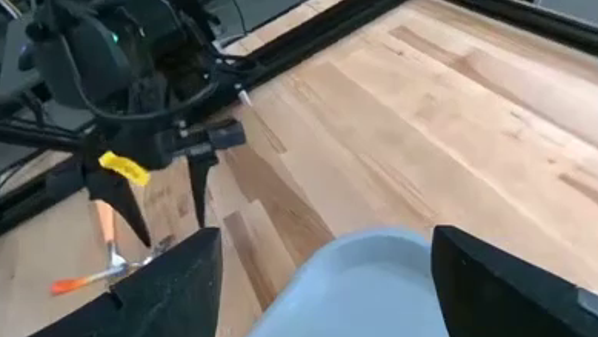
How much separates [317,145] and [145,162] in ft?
0.751

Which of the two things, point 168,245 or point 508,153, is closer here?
point 508,153

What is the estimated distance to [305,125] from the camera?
2.007 feet

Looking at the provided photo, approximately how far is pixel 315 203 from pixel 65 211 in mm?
376

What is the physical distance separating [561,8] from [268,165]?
2.078 metres

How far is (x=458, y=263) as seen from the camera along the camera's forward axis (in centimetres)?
9.4

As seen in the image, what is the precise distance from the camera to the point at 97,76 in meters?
0.361

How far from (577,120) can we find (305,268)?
28.2cm

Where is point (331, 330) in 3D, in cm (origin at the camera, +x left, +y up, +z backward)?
(-2.5, -12.5, -39.1)

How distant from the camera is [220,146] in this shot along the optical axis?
1.494 feet

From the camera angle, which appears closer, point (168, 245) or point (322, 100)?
point (168, 245)

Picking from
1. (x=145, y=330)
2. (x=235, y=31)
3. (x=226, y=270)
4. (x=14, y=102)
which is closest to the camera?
(x=145, y=330)

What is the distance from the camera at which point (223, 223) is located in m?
0.534

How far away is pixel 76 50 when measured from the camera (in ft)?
1.158

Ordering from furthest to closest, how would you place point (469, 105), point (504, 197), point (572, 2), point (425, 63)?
point (572, 2) > point (425, 63) > point (469, 105) > point (504, 197)

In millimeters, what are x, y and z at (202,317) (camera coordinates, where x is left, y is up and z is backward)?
(17, -26, -87)

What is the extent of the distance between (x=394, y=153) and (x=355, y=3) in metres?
0.354

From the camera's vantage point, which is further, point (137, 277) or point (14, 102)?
point (14, 102)

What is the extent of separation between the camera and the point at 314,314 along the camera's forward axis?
1.333 ft

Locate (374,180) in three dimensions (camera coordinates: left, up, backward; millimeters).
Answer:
(-74, -12, -499)

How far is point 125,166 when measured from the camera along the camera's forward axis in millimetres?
395

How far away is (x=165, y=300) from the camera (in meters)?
0.069

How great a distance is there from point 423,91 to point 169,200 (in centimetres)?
32.6
